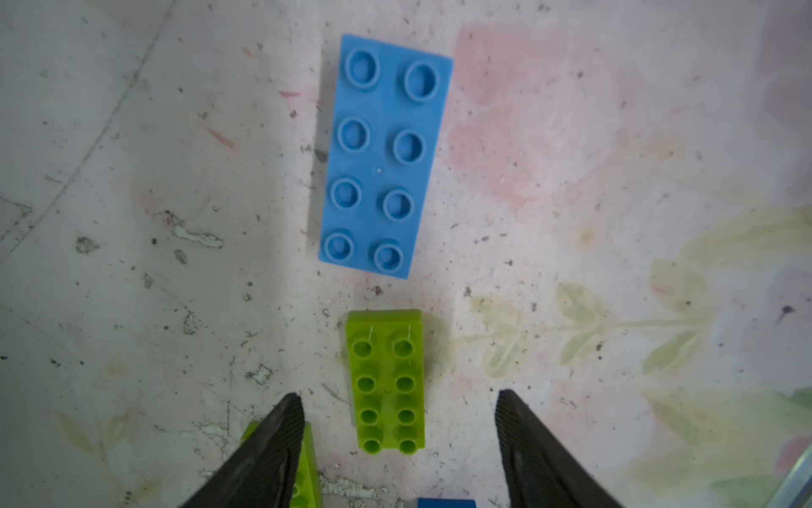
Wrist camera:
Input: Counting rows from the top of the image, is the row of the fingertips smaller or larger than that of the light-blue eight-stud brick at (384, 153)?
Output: larger
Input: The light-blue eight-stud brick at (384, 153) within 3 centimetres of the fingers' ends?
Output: no
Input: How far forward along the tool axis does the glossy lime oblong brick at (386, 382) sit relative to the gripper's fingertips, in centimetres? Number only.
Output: 2.2
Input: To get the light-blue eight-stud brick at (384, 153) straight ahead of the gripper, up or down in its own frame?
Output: up
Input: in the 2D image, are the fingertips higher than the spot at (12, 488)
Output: yes
